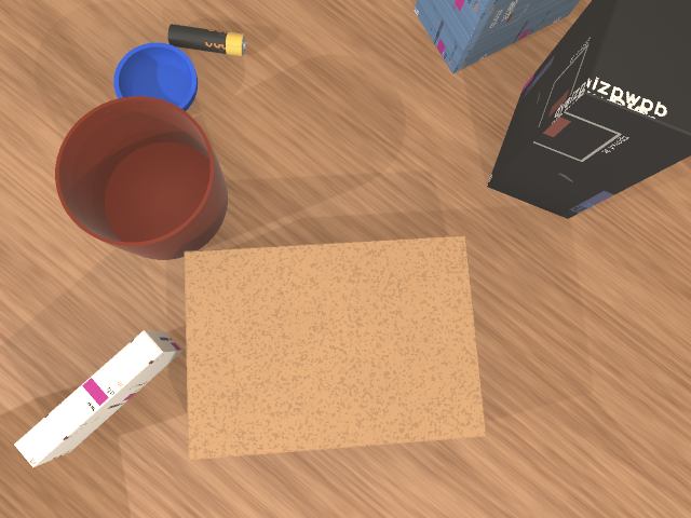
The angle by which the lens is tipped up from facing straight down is 10 deg.
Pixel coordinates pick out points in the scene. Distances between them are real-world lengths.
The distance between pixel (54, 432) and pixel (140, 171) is 16.8 cm.
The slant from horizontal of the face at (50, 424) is 0 deg.
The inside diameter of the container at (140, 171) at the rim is 8.2 cm.
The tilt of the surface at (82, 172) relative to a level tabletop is 88 deg.
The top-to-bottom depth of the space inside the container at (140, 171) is 5.9 cm.
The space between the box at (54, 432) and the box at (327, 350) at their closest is 1.1 cm.
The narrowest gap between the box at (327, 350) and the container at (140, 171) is 0.5 cm.
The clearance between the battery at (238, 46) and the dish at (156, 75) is 0.6 cm.
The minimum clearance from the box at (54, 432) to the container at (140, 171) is 4.5 cm.
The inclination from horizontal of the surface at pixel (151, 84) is 0 deg.
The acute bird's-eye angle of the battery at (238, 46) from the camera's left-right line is 7 deg.
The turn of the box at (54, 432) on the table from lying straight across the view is 43 deg.
